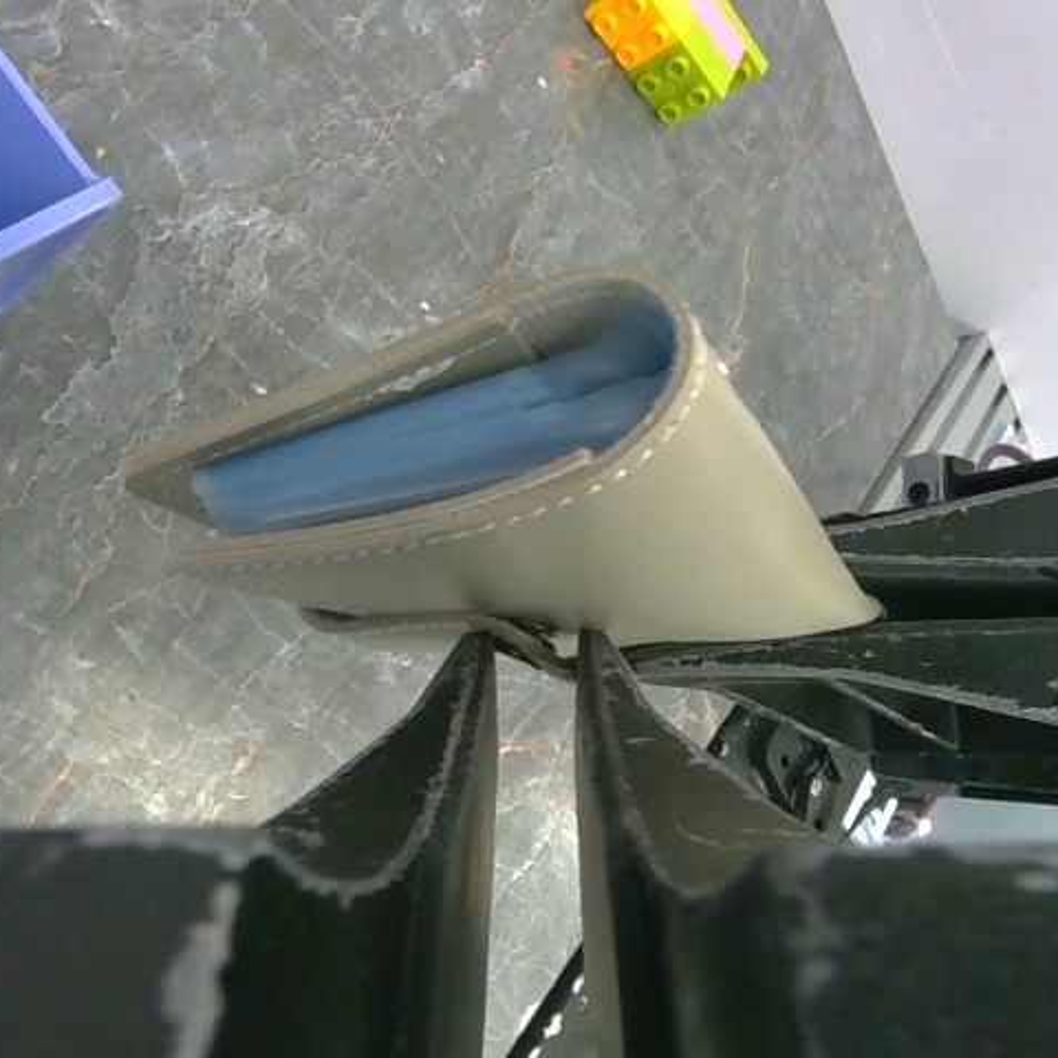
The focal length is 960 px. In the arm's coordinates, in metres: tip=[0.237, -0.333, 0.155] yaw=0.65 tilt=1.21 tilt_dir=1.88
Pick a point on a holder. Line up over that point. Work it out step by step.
Holder: at (545, 519)
Going straight down, the gripper lands at: (179, 682)
Gap right in the picture ≈ -0.031 m, ignoring height (the point only appears right of the landing spot because of the viewpoint)
Gap up in the picture ≈ 0.011 m
Picture right, in the arm's axes = (cos(yaw), sin(yaw)) = (cos(0.65), sin(0.65)) = (0.796, 0.605)
Picture up, in the arm's axes = (-sin(yaw), cos(yaw)) = (-0.605, 0.796)
Move = gap right · picture right + gap up · picture up = -0.031 · (0.796, 0.605) + 0.011 · (-0.605, 0.796) = (-0.031, -0.010) m
Target = tip + move = (0.237, -0.333) + (-0.031, -0.010) = (0.206, -0.343) m
Distance to move = √((-0.031)² + (-0.010)²) = 0.033 m
Lined up before the move (within 0.02 m)? 0.033 ≥ 0.02, so no
